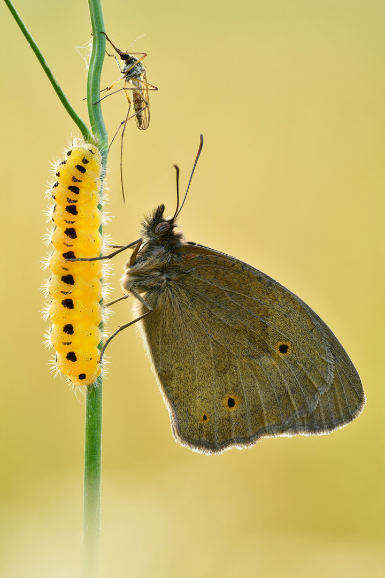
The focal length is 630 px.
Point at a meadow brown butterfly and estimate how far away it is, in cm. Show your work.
Location: (233, 345)
Edge pixels: (122, 248), (330, 431)
Apparent size = √((330 - 122)² + (431 - 248)²) = 277 px
True size ≈ 2.7 cm
Depth = focal length · true size / apparent size = 630 · 2.7 / 277 = 6.1 cm
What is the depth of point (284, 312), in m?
0.061
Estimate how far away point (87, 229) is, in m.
0.053
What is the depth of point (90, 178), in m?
0.052
